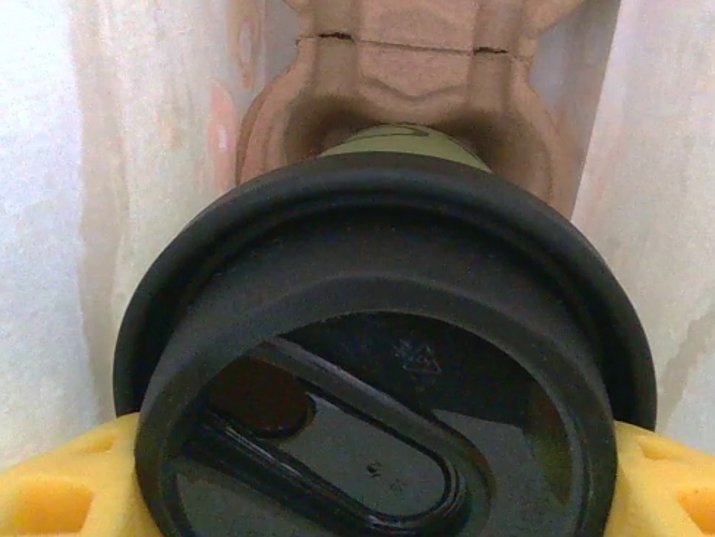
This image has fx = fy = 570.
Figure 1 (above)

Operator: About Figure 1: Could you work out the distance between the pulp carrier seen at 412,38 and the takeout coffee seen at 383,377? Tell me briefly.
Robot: Around 113 mm.
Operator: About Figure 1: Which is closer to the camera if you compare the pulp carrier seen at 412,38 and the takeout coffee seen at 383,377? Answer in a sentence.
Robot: The takeout coffee is in front.
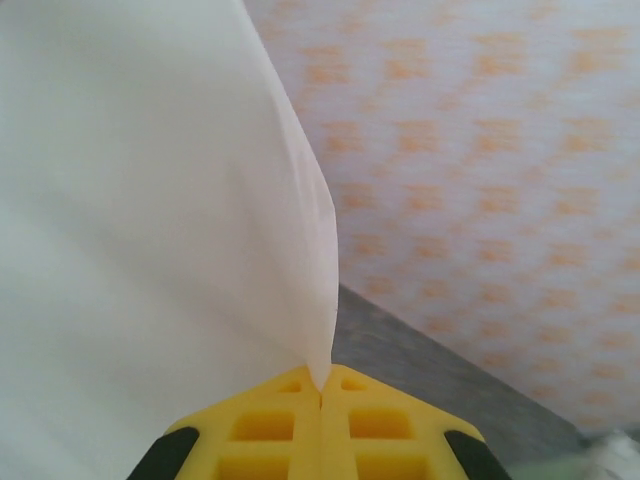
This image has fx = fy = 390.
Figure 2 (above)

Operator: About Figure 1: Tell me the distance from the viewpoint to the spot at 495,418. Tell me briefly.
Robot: Roughly 80 mm from the viewpoint.
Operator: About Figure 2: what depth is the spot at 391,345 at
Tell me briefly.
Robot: Looks like 678 mm.
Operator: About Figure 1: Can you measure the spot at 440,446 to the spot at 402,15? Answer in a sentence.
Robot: It comes to 122 mm.
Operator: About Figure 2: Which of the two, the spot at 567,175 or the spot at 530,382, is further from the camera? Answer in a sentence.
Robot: The spot at 530,382, it's more distant.
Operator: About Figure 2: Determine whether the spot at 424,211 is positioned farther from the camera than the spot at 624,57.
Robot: yes
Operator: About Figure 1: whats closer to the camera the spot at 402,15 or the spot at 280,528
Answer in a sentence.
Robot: That's the spot at 280,528.
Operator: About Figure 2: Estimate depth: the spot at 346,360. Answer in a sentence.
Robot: I'd say 607 mm.
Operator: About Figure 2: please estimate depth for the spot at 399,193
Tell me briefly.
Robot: About 555 mm from the camera.
